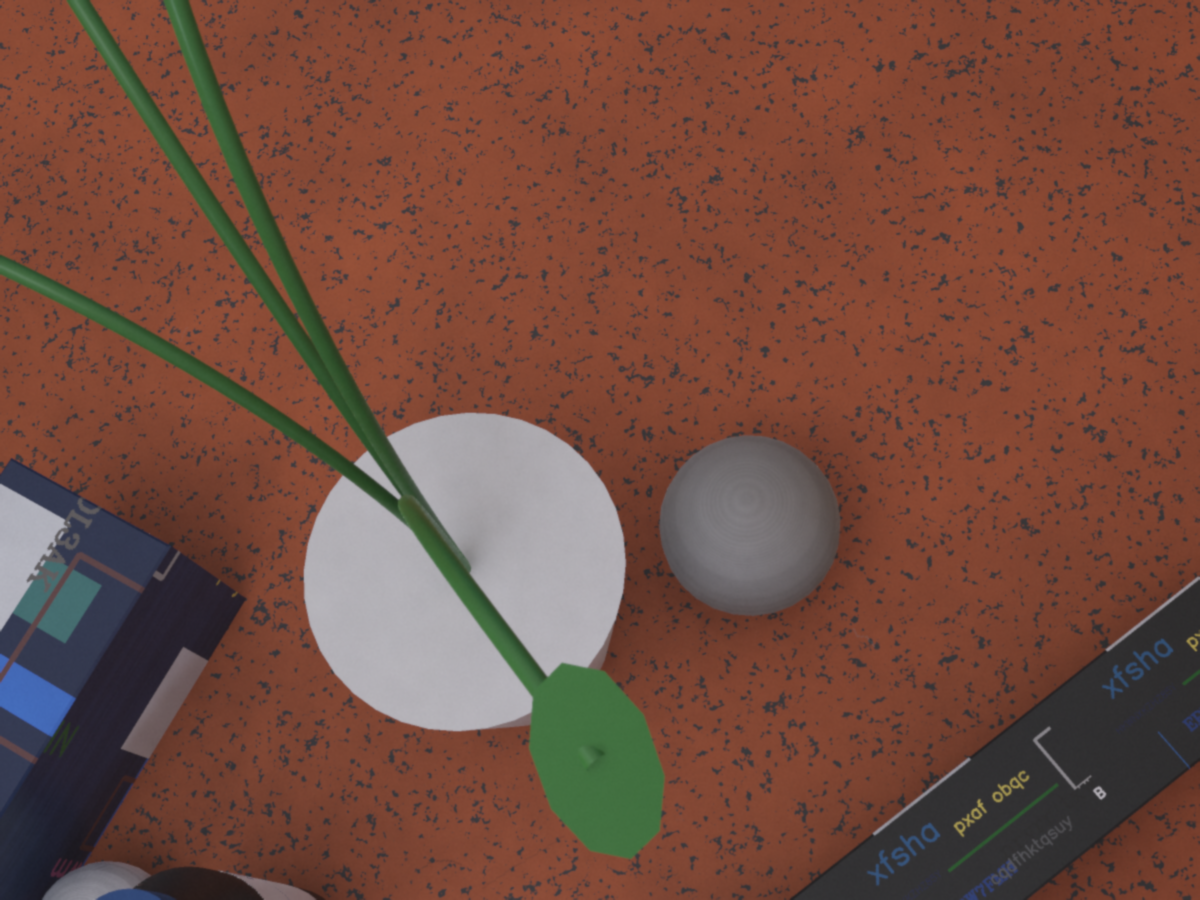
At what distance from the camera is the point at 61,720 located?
1.574 feet

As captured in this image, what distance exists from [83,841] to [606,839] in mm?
321

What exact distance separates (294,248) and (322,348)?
0.903 ft

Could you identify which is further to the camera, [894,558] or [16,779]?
[894,558]

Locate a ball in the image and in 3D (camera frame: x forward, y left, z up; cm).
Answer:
(750, 525), at (48.8, -4.5, -2.2)

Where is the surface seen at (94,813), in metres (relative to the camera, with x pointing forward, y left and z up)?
(0.527, 0.162, -0.117)

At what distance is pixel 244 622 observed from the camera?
55.7 cm

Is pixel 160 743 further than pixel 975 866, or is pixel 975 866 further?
pixel 160 743

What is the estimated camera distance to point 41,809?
19.40 inches

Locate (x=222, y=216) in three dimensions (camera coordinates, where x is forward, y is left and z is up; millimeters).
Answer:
(342, 79, 49)

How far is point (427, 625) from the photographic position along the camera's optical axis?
1.515 ft

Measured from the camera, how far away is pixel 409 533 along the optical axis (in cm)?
47.1

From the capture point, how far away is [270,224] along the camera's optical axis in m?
0.302

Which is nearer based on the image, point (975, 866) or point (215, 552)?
point (975, 866)

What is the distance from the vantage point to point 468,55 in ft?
2.023

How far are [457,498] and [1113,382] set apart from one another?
22.8 cm

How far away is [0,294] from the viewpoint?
0.609 metres

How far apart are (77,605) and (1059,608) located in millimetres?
306
